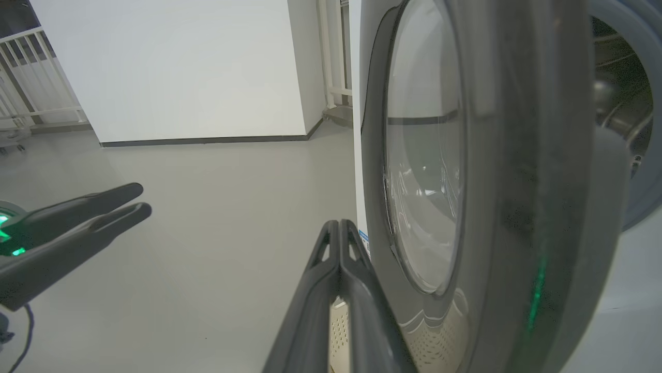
viewer distance to the surface at <605, 339>:
26 cm
depth at the surface at <270, 257>:
77 cm
the surface at <205, 246> depth (from camera):
84 cm
